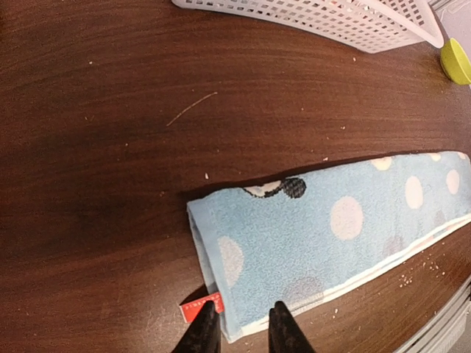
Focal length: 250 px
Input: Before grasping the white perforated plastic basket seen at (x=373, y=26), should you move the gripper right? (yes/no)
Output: Yes.
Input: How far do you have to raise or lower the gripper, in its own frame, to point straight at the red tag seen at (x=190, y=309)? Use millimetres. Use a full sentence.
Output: For the arm to point straight at the red tag seen at (x=190, y=309), its up/down shift in gripper coordinates is 83 millimetres down.
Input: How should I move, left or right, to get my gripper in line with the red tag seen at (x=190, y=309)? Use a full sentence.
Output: To reach the red tag seen at (x=190, y=309), the hand has to go left.
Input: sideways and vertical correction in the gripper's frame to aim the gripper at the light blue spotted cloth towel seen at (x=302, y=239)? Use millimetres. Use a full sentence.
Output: Aligning the claw with the light blue spotted cloth towel seen at (x=302, y=239) in gripper coordinates takes 52 millimetres right and 47 millimetres down.
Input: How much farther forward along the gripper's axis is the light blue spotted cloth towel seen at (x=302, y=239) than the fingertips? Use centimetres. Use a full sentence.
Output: The remaining forward travel before the fingers are even with the light blue spotted cloth towel seen at (x=302, y=239) is 11.2 centimetres.
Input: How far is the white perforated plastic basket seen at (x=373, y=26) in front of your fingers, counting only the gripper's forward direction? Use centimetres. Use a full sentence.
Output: Only counting the approach direction, the white perforated plastic basket seen at (x=373, y=26) is forward of the fingertip plane by 19.8 centimetres.
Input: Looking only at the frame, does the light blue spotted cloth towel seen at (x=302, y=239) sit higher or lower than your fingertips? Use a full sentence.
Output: In the frame, the light blue spotted cloth towel seen at (x=302, y=239) appears higher than the fingertips.
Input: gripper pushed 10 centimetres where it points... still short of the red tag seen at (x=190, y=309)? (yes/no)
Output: No.
